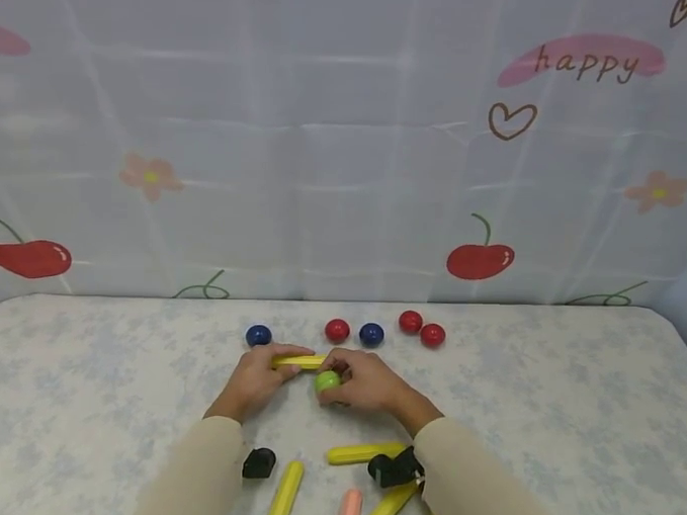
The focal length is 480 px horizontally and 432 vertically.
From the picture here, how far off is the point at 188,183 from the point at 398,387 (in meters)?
0.36

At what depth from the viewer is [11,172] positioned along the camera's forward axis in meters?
0.56

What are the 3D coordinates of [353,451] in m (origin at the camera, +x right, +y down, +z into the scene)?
(0.012, 0.239, 0.545)

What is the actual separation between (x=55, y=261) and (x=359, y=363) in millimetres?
457

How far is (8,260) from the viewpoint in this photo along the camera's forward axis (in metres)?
0.68

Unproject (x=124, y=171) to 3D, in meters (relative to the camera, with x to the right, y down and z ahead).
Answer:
(-0.254, -0.111, 0.571)

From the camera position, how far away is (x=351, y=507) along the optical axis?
20.01 inches

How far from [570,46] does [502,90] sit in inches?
2.89

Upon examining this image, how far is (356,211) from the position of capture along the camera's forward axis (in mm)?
602

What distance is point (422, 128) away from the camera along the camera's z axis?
0.51 m

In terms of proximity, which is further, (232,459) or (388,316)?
(388,316)

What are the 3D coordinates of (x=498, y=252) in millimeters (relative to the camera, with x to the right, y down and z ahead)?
(220, -8, 671)

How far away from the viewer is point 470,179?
562mm

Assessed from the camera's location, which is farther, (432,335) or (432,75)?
(432,335)

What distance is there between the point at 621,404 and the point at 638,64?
0.44m

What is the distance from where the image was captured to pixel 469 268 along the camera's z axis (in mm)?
686

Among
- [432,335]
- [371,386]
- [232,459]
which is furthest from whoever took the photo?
[432,335]

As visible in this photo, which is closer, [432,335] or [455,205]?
[455,205]

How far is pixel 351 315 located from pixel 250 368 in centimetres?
19.8

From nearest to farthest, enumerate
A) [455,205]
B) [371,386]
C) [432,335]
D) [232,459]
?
1. [232,459]
2. [371,386]
3. [455,205]
4. [432,335]

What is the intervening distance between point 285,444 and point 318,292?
24.2 cm

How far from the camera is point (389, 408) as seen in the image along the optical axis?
20.79 inches

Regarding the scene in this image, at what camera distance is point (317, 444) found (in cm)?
56.7
